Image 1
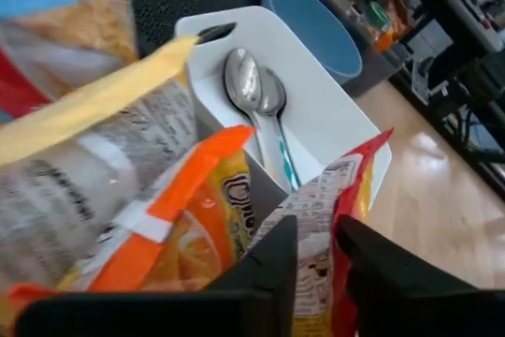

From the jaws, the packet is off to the left as seen in the photo.
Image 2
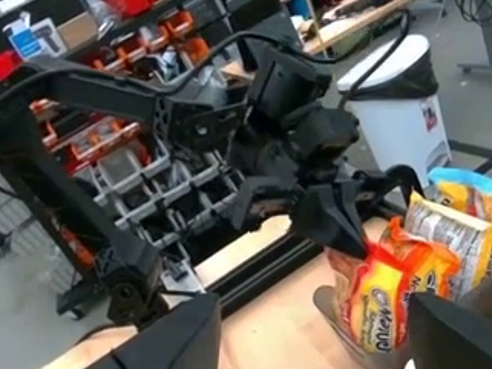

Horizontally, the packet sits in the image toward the right.
